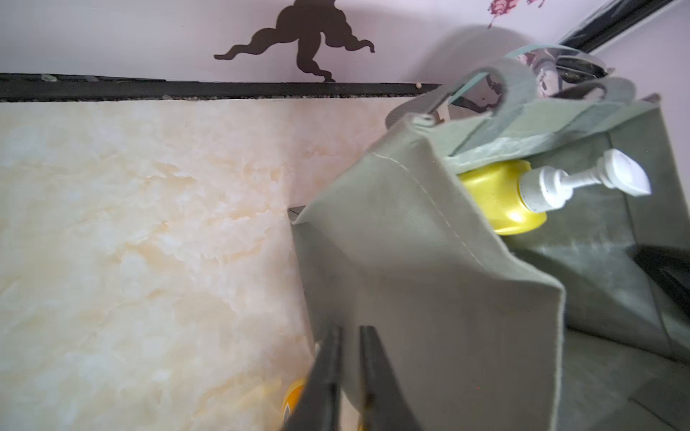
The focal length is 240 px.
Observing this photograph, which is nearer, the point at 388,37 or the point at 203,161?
the point at 203,161

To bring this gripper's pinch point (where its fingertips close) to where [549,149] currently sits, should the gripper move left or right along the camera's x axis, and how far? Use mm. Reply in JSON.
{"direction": "right", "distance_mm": 181}

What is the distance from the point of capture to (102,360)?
0.255m

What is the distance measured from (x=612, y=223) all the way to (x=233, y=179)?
416mm

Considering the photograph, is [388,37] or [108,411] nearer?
[108,411]

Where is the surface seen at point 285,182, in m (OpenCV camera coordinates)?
(-0.094, -0.035, 0.363)

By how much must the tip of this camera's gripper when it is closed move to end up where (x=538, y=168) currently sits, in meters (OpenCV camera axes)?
(0.167, -0.082, 0.116)

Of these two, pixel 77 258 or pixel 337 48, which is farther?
pixel 337 48

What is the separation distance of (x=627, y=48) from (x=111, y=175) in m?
0.935

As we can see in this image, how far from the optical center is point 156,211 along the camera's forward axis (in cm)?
29.6

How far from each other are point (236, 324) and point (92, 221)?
196mm

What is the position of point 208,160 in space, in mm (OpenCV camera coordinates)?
(-191, -60, 328)

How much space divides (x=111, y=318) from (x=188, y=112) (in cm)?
24.9

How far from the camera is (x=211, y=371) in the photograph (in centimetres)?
28.8

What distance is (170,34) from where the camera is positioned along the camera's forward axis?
0.974ft

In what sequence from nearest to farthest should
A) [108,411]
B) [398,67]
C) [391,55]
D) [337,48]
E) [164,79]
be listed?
1. [108,411]
2. [164,79]
3. [337,48]
4. [391,55]
5. [398,67]

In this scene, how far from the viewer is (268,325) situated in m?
0.320

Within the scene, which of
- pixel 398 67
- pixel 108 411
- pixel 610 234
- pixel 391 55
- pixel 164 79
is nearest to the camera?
pixel 610 234

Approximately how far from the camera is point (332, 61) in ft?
1.368

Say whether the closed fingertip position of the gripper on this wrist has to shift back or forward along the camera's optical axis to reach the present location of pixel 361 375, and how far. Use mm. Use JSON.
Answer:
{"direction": "back", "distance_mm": 18}

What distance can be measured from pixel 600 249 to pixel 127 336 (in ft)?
1.600

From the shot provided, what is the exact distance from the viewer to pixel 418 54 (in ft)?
1.535

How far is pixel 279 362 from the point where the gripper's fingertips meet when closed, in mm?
278

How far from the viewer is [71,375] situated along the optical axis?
0.803 ft

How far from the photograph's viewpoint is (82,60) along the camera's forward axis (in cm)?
29.6

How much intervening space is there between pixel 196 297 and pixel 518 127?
36.0 cm

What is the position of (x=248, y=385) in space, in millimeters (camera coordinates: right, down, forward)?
(-124, 209, 299)
